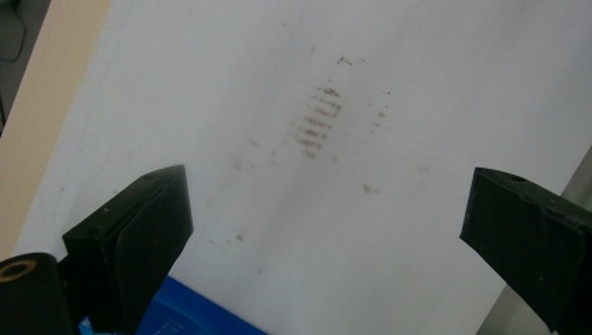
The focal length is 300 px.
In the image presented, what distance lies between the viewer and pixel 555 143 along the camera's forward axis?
0.922 ft

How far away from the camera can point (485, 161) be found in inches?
11.41

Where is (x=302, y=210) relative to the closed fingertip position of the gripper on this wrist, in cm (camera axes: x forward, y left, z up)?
(20.1, 0.3, -3.6)

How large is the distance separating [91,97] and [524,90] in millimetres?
450

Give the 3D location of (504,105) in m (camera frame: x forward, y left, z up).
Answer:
(0.285, -0.197, 0.059)

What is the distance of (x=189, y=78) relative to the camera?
324mm

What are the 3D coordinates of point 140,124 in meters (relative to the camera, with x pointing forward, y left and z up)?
(0.335, 0.173, 0.048)

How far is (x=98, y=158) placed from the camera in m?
0.345

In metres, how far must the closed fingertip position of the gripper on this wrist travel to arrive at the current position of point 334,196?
0.200

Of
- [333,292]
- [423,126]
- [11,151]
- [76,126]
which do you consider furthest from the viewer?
[11,151]

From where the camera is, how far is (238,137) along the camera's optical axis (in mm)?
320

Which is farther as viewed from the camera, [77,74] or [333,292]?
[77,74]

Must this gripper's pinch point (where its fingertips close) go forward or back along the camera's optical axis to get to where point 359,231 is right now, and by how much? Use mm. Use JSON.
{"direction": "forward", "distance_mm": 195}

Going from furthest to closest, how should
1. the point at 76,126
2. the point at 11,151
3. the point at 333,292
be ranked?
the point at 11,151, the point at 76,126, the point at 333,292

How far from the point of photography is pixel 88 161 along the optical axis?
34.6 cm

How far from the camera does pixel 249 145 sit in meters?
0.319

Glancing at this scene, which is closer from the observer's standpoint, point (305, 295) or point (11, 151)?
point (305, 295)

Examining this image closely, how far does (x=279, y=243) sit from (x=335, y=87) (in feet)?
0.562

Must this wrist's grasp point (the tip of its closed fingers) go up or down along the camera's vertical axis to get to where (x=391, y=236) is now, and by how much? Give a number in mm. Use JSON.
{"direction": "down", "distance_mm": 62}

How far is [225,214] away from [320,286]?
0.126 m

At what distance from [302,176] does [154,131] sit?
0.171 metres

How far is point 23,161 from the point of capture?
1.209 feet

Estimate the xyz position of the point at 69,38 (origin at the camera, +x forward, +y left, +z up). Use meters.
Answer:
(0.349, 0.264, 0.151)

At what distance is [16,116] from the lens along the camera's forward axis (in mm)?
368

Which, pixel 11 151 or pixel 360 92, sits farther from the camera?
pixel 11 151

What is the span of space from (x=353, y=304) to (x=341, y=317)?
0.063 feet

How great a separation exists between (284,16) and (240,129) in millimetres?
123
